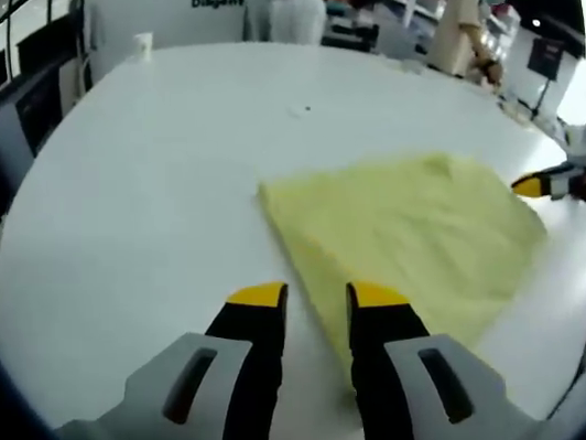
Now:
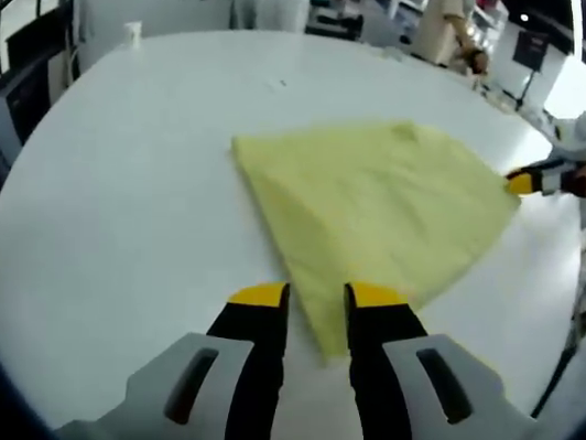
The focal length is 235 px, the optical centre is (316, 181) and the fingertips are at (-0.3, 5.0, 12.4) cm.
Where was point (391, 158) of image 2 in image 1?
[425, 198]
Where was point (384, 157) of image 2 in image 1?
[418, 197]
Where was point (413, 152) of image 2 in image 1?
[447, 189]
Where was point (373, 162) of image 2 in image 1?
[407, 204]
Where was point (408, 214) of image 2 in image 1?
[444, 264]
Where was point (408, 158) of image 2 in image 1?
[442, 196]
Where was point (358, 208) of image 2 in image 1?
[396, 264]
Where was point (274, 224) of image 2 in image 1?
[310, 287]
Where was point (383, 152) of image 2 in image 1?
[417, 192]
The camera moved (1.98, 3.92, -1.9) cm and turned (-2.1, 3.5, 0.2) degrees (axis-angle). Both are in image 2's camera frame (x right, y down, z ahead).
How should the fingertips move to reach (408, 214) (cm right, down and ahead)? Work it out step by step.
In image 1: (444, 264)
Lens distortion: too large to triangulate
Depth by eye ≈ 22.0 cm
Right of the camera ≈ 9.2 cm
Down from the camera ≈ 3.3 cm
Offset = (right, down, depth) - fingertips = (9.2, 3.3, 22.0) - (-0.3, 5.0, 12.4) = (9.5, -1.7, 9.6) cm
Would closing now pinch that exact spot? no
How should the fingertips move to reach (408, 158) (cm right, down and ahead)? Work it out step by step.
In image 1: (442, 196)
Lens distortion: too large to triangulate
Depth by eye ≈ 29.1 cm
Right of the camera ≈ 12.1 cm
Down from the camera ≈ -3.1 cm
Offset = (right, down, depth) - fingertips = (12.1, -3.1, 29.1) - (-0.3, 5.0, 12.4) = (12.4, -8.1, 16.7) cm
Would closing now pinch that exact spot? no
